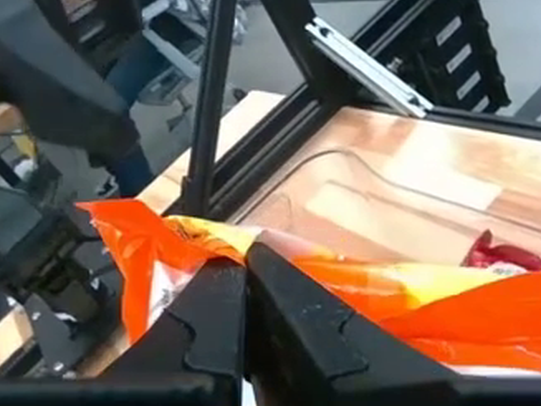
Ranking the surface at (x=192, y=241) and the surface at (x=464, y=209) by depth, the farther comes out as the surface at (x=464, y=209).
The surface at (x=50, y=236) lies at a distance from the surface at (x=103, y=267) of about 0.084 m.
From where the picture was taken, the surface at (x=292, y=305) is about 0.079 m away.
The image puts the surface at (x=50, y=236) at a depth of 0.473 m.
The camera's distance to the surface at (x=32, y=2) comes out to 0.135 m.
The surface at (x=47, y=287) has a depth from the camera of 0.492 m.
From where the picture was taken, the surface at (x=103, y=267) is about 0.543 m away.
